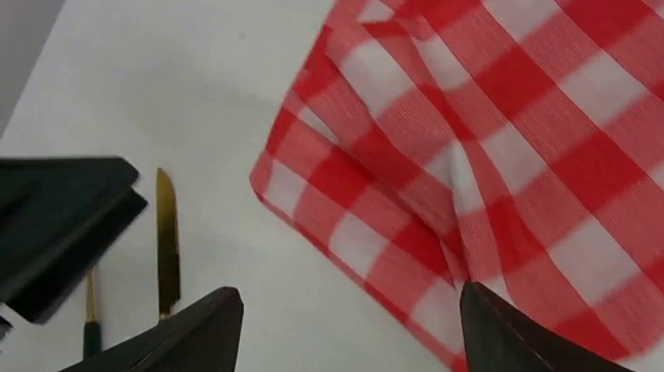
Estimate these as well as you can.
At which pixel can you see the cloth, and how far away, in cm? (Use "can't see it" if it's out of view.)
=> (578,106), 26.3 cm
